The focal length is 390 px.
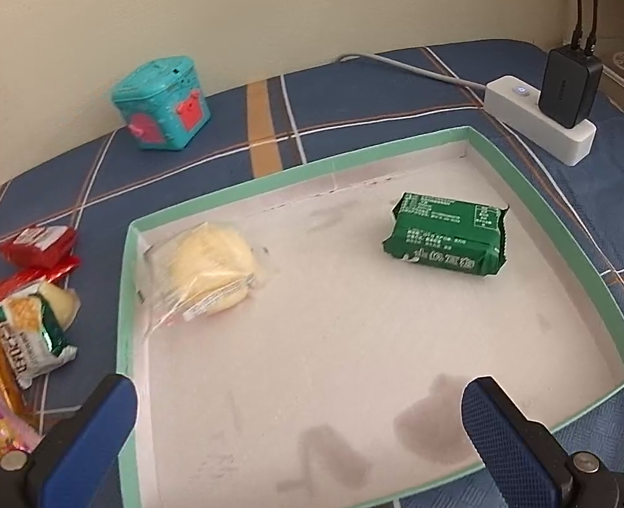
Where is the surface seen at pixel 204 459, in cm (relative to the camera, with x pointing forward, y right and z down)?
(19.7, -6.1, 11.8)

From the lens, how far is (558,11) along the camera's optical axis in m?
0.440

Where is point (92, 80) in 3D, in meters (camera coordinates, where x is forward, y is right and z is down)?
(0.417, -0.283, -0.228)

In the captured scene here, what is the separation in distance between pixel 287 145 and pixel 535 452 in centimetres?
32.9

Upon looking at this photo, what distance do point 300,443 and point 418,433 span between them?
0.064 m

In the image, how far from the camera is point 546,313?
0.216 meters

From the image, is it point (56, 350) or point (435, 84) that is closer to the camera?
point (56, 350)

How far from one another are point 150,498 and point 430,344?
0.187 m

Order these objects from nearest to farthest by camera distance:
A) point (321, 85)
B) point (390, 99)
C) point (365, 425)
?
point (365, 425)
point (390, 99)
point (321, 85)

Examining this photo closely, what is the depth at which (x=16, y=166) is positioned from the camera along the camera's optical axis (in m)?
0.463

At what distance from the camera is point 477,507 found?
15.8 cm

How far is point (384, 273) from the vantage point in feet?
0.843

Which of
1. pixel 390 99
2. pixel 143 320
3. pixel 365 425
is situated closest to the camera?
pixel 365 425

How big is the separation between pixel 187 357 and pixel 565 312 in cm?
25.0

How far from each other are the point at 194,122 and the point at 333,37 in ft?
0.692

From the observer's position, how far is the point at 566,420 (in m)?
0.168

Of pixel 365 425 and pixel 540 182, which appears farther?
pixel 540 182

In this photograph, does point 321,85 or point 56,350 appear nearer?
point 56,350

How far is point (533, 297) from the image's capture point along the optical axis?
0.738ft

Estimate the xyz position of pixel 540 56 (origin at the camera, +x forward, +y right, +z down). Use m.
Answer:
(0.435, 0.325, -0.279)

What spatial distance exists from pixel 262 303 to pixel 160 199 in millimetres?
162

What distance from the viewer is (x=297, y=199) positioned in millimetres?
311

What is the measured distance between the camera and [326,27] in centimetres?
43.8
